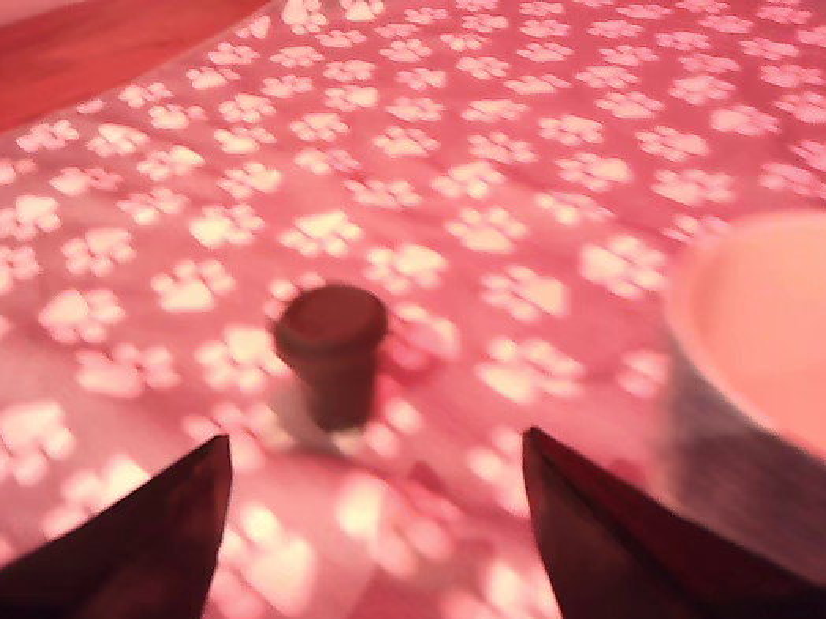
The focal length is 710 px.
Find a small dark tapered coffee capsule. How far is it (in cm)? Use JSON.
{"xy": [331, 329], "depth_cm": 20.0}
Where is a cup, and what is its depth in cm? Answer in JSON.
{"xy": [752, 454], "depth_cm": 13.1}
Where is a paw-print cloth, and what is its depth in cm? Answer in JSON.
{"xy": [486, 125], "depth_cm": 38.4}
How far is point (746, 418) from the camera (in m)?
0.128
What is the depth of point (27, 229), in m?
0.333
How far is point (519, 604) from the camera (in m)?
0.177
